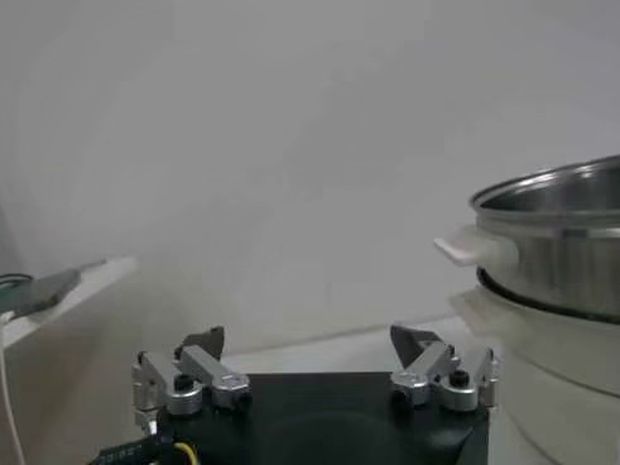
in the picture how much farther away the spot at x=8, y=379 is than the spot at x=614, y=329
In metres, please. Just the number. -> 0.497
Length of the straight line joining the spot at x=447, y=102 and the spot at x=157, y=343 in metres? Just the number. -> 0.627
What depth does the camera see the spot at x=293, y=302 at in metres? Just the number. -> 0.699
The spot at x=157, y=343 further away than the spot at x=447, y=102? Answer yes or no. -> yes
